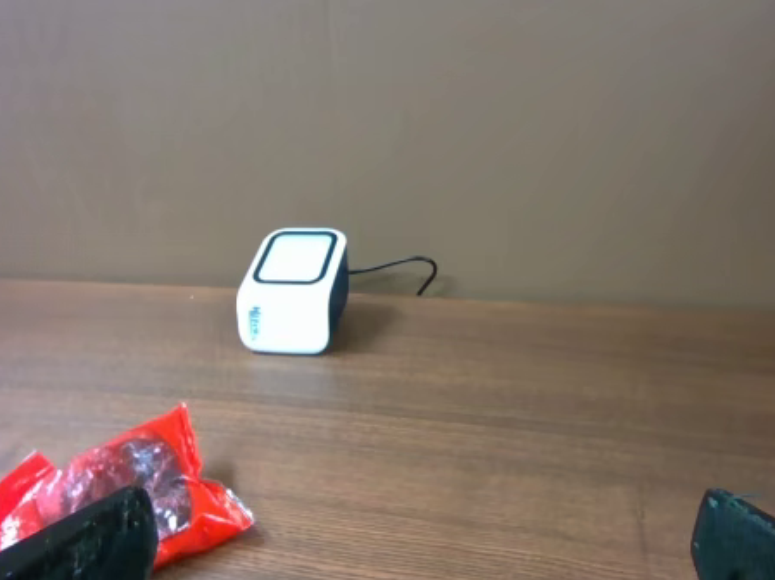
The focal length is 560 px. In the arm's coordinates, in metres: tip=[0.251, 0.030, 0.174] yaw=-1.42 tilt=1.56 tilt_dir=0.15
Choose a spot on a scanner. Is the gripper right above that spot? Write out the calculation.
Scanner: at (294, 290)
Going straight down, the gripper lands: below the picture
Error right in the picture ≈ -0.126 m
Error up in the picture ≈ 0.400 m
Picture right, in the arm's axes = (cos(yaw), sin(yaw)) = (cos(-1.42), sin(-1.42)) = (0.150, -0.989)
Picture up, in the arm's axes = (-sin(yaw), cos(yaw)) = (0.989, 0.150)
Move = error right · picture right + error up · picture up = -0.126 · (0.150, -0.989) + 0.400 · (0.989, 0.150) = (0.377, 0.185) m
Goal = tip + move = (0.251, 0.030) + (0.377, 0.185) = (0.628, 0.215) m
Distance to move = √(0.377² + 0.185²) = 0.420 m
Lined up (within 0.02 m)? 0.420 ≥ 0.02, so no
